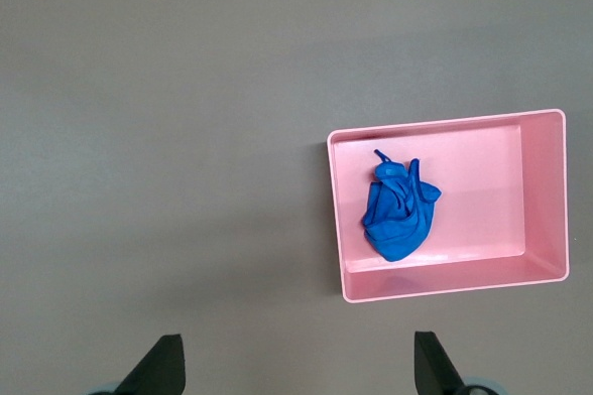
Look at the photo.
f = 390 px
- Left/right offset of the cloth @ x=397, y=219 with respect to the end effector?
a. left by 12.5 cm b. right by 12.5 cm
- b
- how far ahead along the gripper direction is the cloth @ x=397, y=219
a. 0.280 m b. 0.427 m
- b
